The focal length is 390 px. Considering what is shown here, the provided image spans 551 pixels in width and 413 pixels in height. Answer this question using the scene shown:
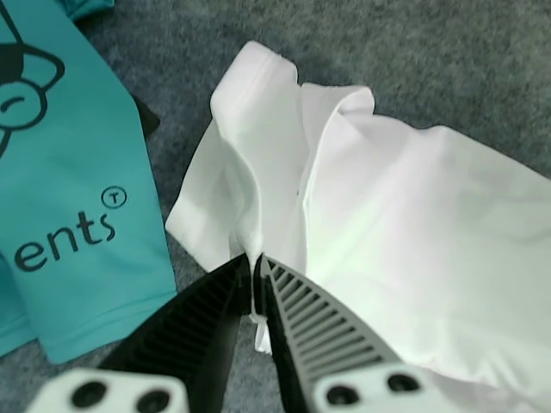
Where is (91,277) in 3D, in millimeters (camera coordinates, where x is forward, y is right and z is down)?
(185, -83, 35)

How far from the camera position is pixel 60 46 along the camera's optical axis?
0.551 ft

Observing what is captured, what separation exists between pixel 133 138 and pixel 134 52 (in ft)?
0.163

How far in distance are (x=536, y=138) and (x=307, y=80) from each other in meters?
0.140

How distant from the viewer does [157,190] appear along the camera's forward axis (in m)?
0.207

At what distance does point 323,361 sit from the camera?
82 millimetres

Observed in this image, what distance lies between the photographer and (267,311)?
11.4 cm

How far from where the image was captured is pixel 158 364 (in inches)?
3.24

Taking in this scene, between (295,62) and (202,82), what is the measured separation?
50 millimetres

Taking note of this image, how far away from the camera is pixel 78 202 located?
17.8 centimetres

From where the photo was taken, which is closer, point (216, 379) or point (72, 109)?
point (216, 379)

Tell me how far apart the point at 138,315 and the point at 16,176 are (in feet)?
0.276

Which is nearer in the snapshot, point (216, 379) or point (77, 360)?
point (216, 379)

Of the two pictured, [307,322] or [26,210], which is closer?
[307,322]

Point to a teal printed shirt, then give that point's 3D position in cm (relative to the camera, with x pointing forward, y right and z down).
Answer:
(60, 172), at (17.3, -9.2, -1.3)

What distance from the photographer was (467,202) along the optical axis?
0.214 m

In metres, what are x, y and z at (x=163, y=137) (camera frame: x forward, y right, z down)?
(0.207, -0.056, -0.035)

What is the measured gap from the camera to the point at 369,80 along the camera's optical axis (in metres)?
0.214
